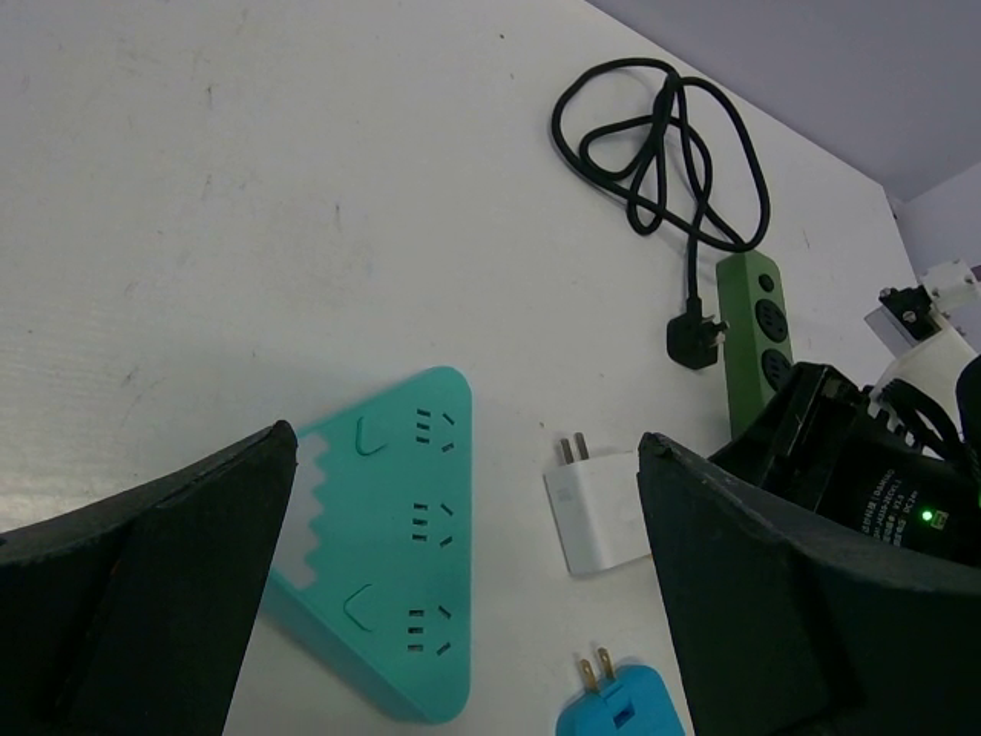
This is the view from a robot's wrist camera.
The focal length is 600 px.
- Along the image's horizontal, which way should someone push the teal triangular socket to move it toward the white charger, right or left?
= right
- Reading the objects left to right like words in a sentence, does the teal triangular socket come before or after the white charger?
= before
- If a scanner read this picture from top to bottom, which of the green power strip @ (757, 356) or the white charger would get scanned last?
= the white charger
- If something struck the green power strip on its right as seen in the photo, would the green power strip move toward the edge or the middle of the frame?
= the middle
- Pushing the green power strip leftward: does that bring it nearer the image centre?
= yes
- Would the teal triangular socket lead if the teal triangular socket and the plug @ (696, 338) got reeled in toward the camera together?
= yes
